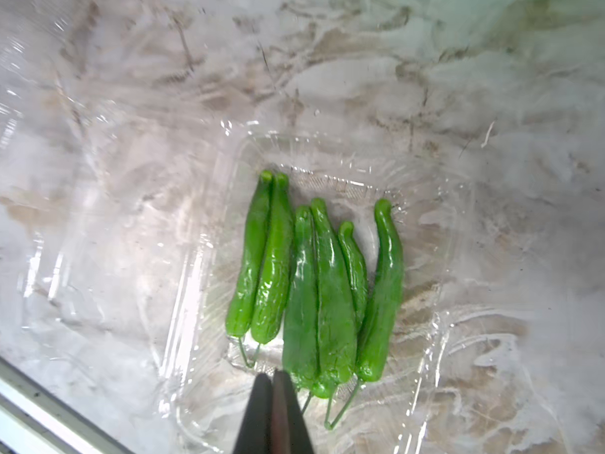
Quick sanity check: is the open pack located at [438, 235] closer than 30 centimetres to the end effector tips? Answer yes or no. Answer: Yes.
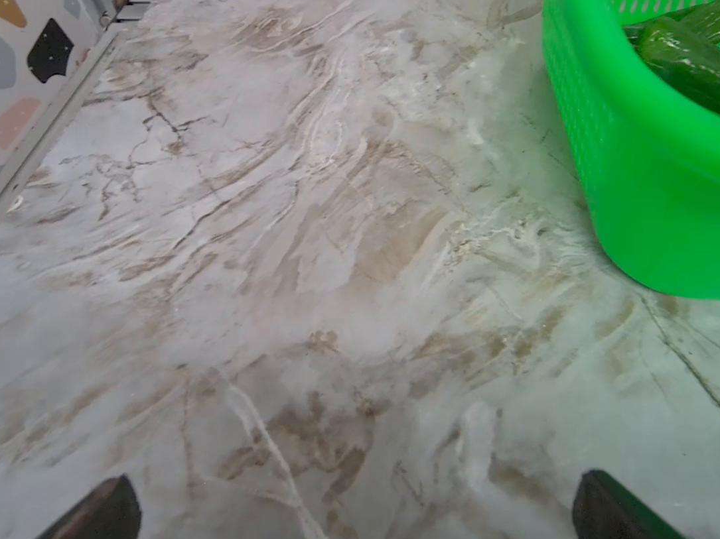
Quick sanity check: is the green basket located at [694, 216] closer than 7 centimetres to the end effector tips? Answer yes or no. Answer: No.
